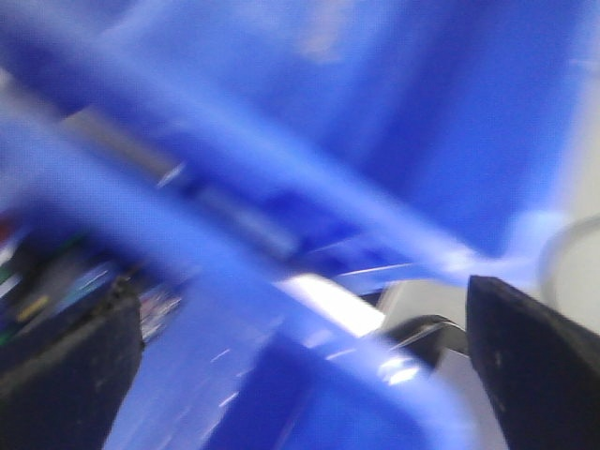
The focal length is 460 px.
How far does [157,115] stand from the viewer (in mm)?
201

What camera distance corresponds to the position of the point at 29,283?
0.249m

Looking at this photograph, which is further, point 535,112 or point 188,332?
point 188,332

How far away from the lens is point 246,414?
1.021 ft

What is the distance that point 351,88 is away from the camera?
38.5 cm

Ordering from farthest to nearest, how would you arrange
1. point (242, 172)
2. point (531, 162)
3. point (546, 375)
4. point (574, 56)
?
point (574, 56) > point (531, 162) > point (242, 172) > point (546, 375)

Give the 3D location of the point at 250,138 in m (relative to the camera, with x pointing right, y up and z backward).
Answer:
(-0.020, 0.026, -0.184)

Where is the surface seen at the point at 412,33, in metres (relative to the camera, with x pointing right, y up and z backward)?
(0.100, 0.153, -0.413)

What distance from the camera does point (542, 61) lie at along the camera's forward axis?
11.73 inches

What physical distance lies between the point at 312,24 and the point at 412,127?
0.398 ft

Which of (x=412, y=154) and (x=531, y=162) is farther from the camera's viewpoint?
(x=412, y=154)

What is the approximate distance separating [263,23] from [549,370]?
355 mm

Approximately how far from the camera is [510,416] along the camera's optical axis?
8.5 cm

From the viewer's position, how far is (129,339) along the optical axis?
0.091 meters

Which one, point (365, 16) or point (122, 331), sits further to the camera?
point (365, 16)

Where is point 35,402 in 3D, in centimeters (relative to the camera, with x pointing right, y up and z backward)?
(-3.6, -2.7, -6.3)

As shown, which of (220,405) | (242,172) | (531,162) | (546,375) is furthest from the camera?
(220,405)

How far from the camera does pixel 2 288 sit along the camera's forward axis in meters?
0.263

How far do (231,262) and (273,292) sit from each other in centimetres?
2.0

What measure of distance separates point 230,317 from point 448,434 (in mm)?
177

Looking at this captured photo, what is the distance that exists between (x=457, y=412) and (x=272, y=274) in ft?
0.299

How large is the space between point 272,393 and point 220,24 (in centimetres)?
27.9

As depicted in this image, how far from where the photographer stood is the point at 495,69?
0.367 meters
